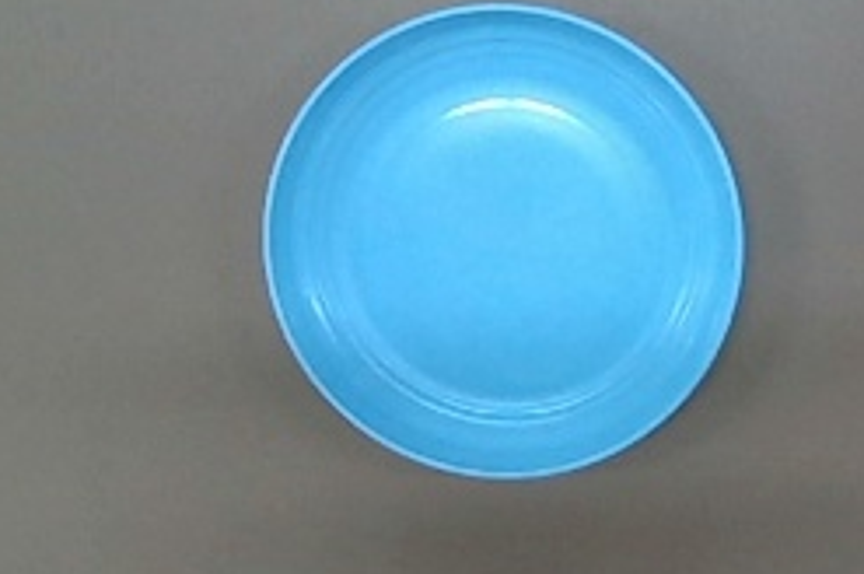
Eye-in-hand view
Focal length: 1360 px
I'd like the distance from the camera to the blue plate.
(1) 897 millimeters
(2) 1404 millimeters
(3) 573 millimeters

(3)

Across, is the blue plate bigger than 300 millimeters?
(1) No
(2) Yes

(1)

